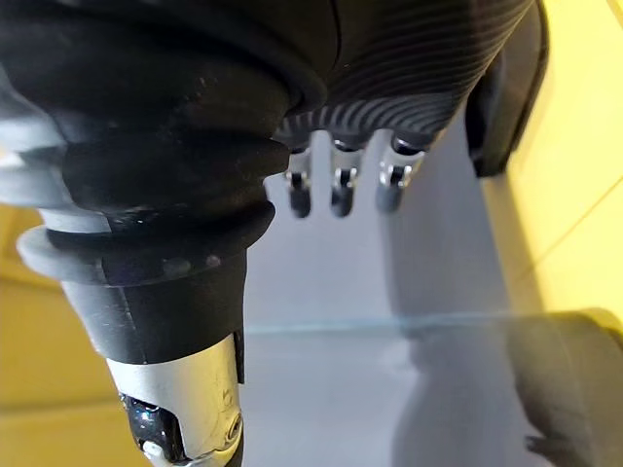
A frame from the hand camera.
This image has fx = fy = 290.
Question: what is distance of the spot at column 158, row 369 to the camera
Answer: about 74 mm

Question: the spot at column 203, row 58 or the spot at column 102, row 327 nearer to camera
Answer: the spot at column 203, row 58

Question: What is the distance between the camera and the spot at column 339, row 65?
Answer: about 65 mm

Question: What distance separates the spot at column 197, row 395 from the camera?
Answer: about 80 mm

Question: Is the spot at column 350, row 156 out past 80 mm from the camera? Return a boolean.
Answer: true

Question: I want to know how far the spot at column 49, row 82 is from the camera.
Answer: about 38 mm

